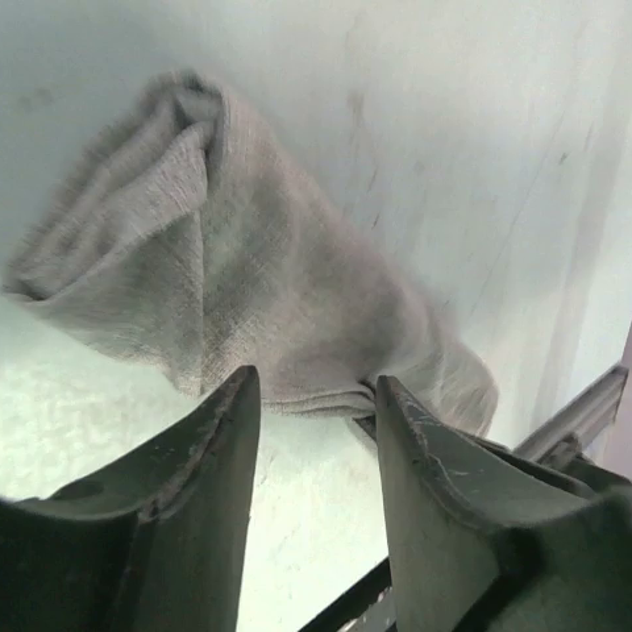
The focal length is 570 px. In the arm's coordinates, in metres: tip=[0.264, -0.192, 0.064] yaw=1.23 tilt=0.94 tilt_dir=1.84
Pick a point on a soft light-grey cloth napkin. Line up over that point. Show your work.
Soft light-grey cloth napkin: pixel (196, 263)
Spot straight below the gripper: (185, 328)
Gap right in the image ≈ 0.006 m
Gap up in the image ≈ 0.021 m
Image right, in the arm's axes = (cos(yaw), sin(yaw)) = (cos(1.23), sin(1.23)) = (0.334, 0.942)
Image up, in the arm's axes = (-sin(yaw), cos(yaw)) = (-0.942, 0.334)
Move = gap right * image right + gap up * image up = 0.006 * (0.334, 0.942) + 0.021 * (-0.942, 0.334) = (-0.018, 0.013) m
Target = tip + move = (0.264, -0.192) + (-0.018, 0.013) = (0.246, -0.179) m
Length of the move = sqrt((-0.018)^2 + 0.013^2) = 0.022 m
Lined up before moving (within 0.02 m)? 0.022 >= 0.02, so no
